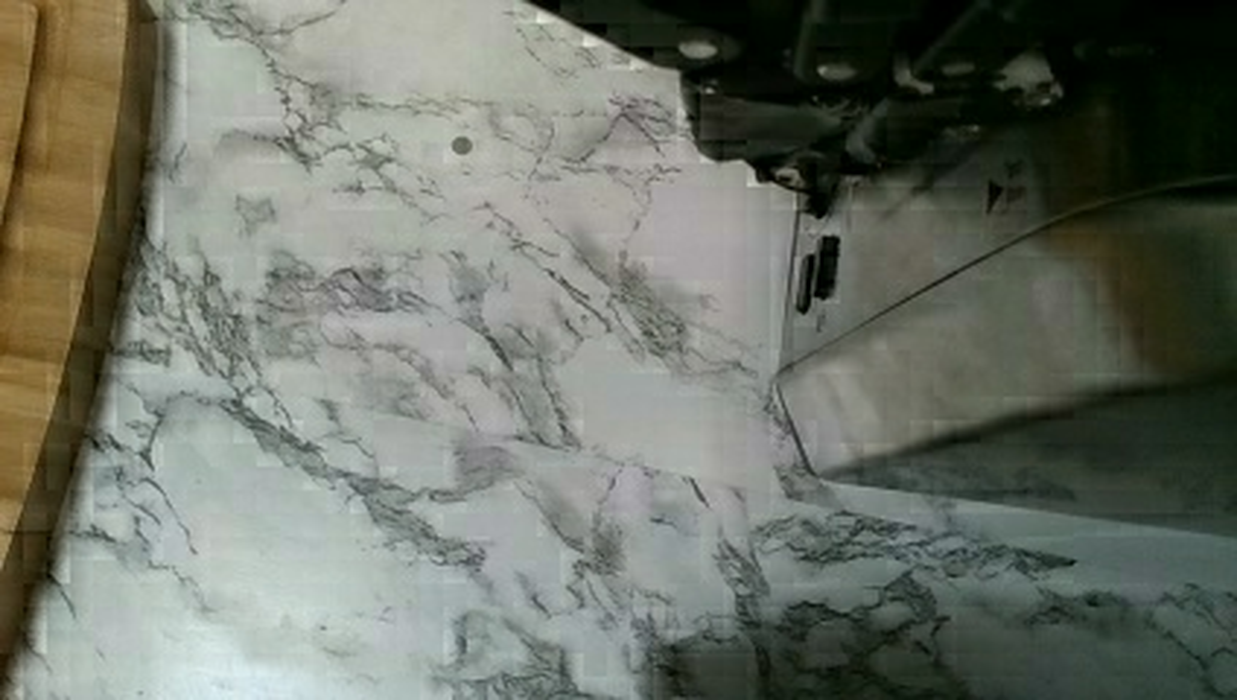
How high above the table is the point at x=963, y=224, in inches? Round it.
5 in
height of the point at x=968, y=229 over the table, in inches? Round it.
5 in
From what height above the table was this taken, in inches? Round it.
11 in
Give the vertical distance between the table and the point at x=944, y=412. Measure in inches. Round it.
4 in
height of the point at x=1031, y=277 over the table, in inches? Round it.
6 in
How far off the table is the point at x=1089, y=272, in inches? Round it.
6 in
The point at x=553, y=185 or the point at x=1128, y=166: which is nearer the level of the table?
the point at x=553, y=185
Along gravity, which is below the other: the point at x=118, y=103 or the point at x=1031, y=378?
the point at x=118, y=103
